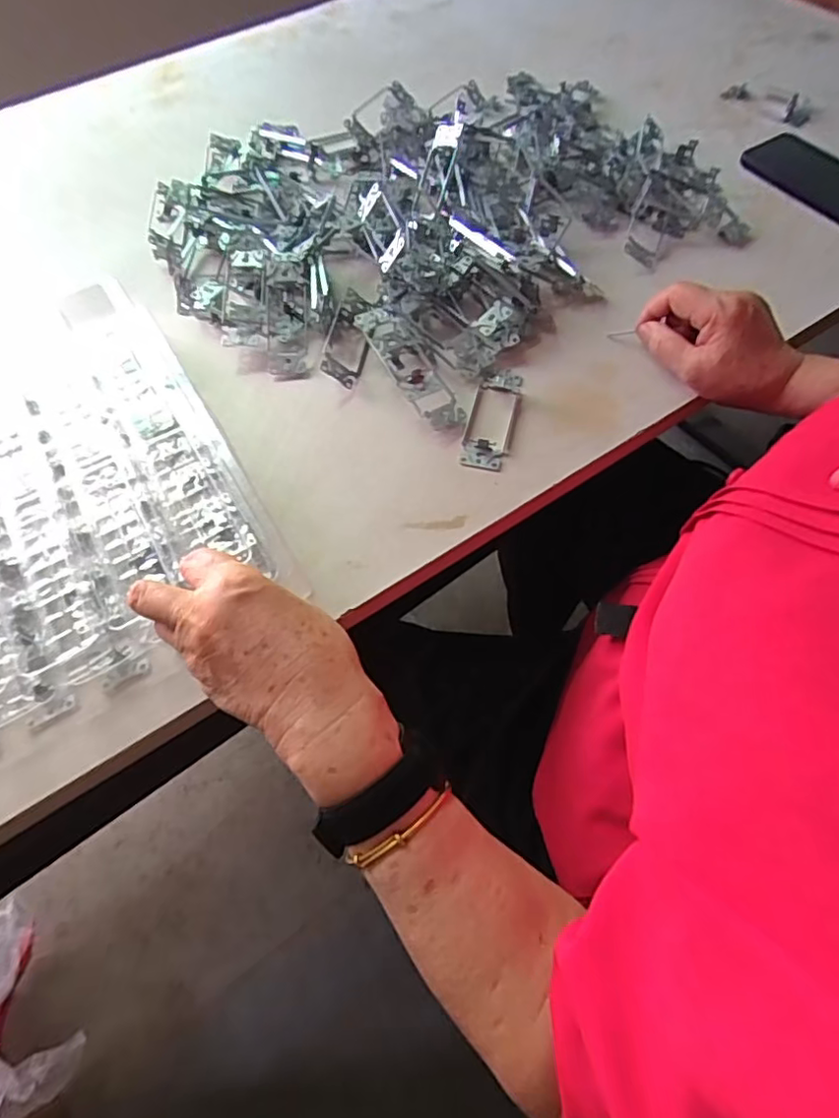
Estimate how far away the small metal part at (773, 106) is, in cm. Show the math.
Edge pixels: (729, 86), (811, 118)
Physical span ~ 10.4 cm
Apparent span = sqrt((811 - 729)**2 + (118 - 86)**2) = 88 px
Focal length ~ 590 px
Distance from the camera = focal length * physical span / apparent span = 590 * 10.4 / 88 = 69.7 cm
